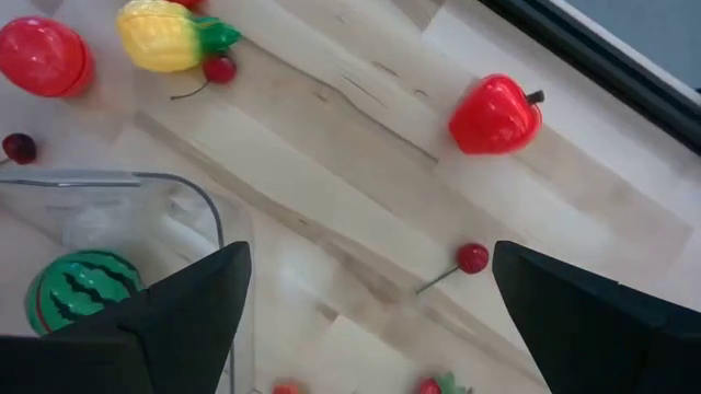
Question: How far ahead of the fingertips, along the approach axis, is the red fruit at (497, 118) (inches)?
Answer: About 5.9 in.

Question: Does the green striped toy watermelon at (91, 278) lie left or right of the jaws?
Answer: Left.

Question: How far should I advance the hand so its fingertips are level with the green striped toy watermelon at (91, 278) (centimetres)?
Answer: About 9.6 cm.

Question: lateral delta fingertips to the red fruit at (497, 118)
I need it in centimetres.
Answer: Right: 9.0 cm.

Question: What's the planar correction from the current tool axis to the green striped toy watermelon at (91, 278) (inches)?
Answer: Left: 6.9 in, then down: 2.9 in.

